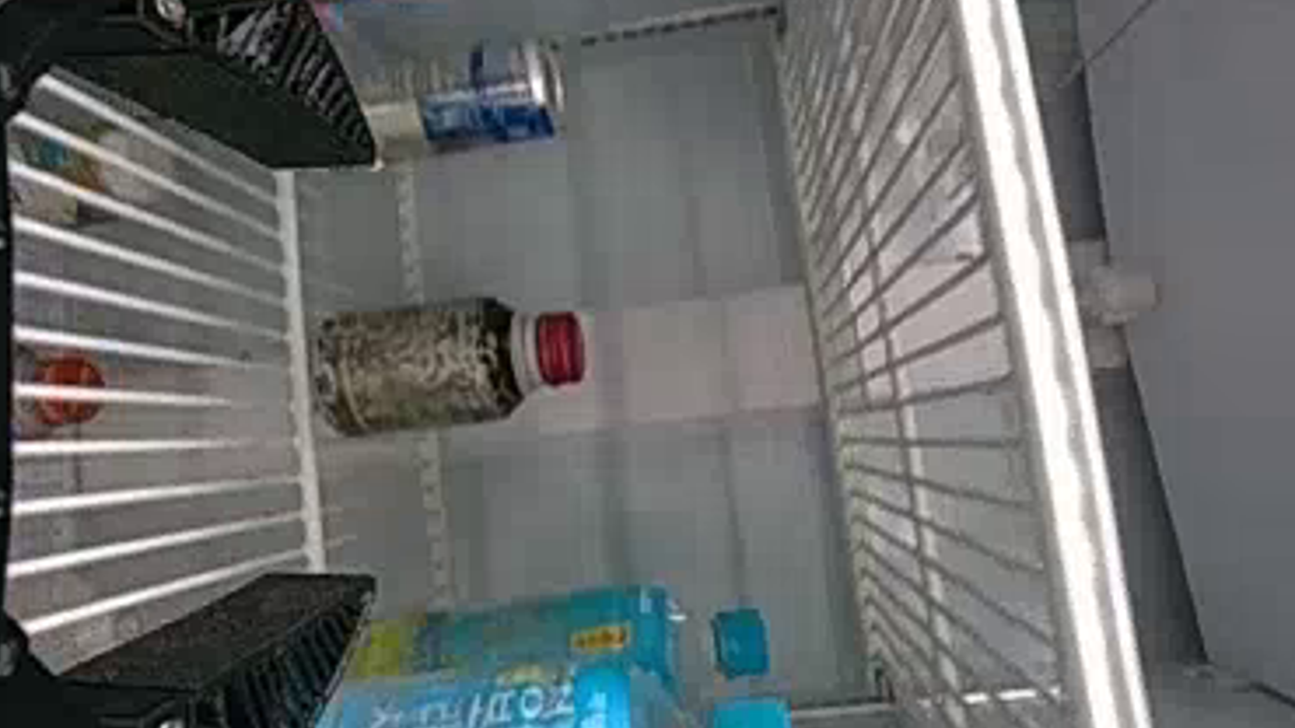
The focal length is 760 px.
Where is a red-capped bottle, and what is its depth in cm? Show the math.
Pixel: (418, 365)
Edge pixels: (318, 378), (582, 348)
Size in the image = √((582 − 318)² + (378 − 348)²) = 266 px
Physical size ≈ 12.8 cm
Distance = focal length × physical size / size in the image = 760 × 12.8 / 266 = 36.6 cm
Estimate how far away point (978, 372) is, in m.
0.489
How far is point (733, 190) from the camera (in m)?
0.540
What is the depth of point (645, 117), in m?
0.550
